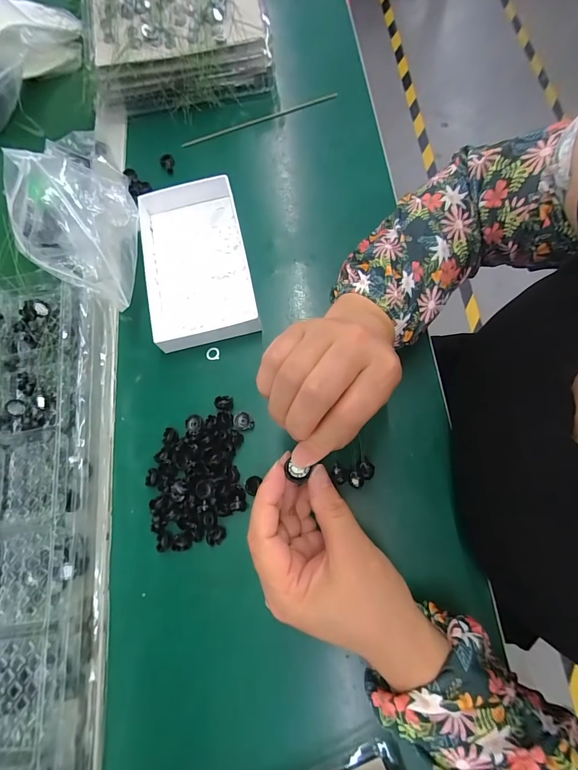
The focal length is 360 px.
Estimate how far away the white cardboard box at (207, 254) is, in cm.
36.5
